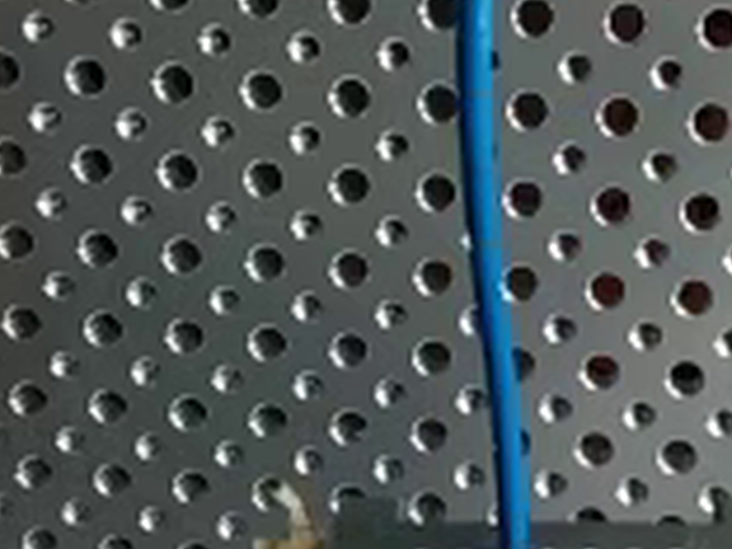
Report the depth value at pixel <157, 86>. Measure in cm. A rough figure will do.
33
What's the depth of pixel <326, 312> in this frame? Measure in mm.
337
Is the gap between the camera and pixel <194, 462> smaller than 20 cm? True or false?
false
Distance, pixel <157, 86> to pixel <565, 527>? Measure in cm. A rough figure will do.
23
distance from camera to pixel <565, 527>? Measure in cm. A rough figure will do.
12
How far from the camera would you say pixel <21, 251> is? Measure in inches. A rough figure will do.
14
